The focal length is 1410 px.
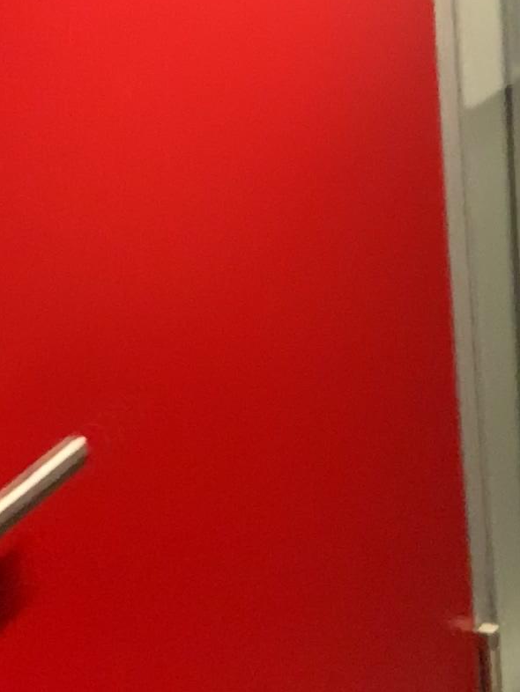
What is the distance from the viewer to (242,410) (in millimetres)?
1076

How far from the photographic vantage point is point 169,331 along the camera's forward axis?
971 mm

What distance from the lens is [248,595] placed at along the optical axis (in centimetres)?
111

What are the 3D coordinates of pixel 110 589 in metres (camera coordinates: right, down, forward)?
(-0.10, 0.16, 0.92)

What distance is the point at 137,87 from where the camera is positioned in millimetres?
905

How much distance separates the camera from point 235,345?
1060mm

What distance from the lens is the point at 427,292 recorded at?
1443 mm

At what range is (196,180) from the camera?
0.99 metres

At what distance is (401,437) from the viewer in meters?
1.40

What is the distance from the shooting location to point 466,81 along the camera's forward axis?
5.95 ft

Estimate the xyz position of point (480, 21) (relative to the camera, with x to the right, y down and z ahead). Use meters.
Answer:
(0.28, -0.42, 1.83)
